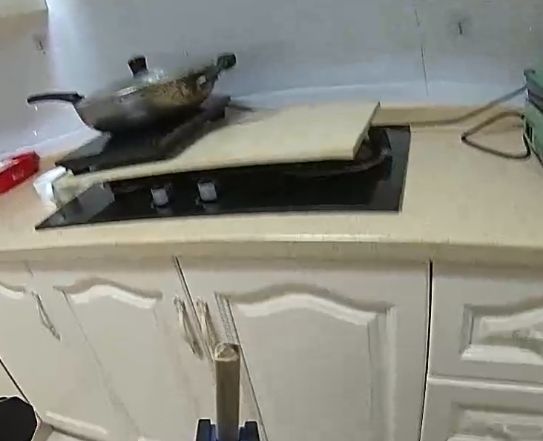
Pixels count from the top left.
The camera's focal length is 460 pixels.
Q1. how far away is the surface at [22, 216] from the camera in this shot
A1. Roughly 103.1 centimeters.

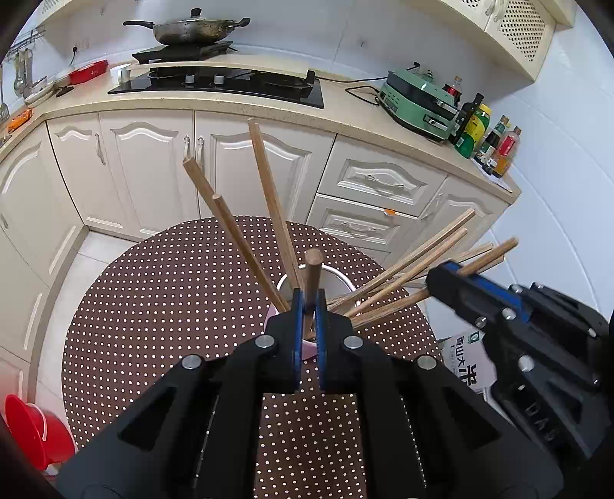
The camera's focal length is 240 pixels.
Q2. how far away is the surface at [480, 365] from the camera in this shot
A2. Roughly 57.2 centimeters.

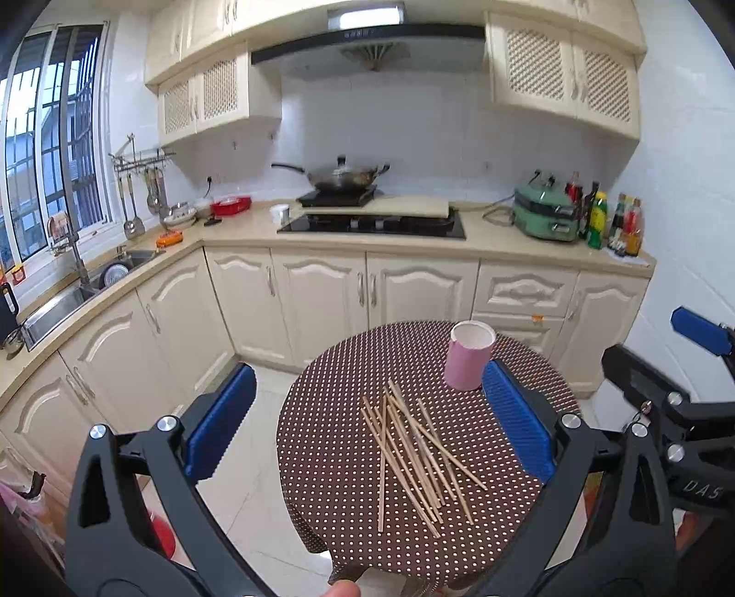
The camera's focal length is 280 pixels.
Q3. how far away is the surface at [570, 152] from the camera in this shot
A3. Roughly 104.9 centimeters.

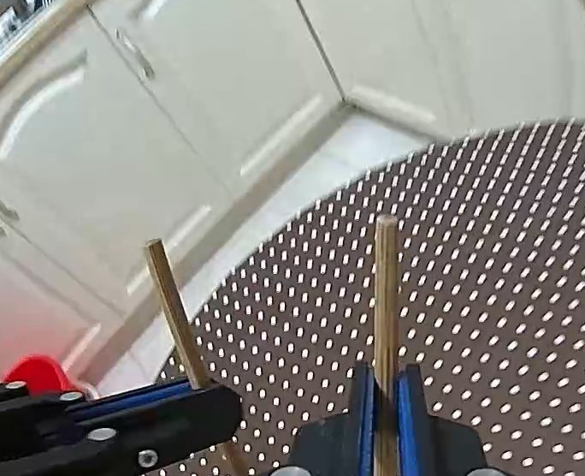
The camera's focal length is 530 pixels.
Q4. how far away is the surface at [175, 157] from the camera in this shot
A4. Roughly 120.2 centimeters.

